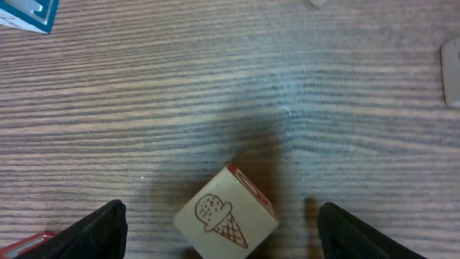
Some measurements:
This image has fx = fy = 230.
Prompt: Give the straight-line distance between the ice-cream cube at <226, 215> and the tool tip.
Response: 0.4 inches

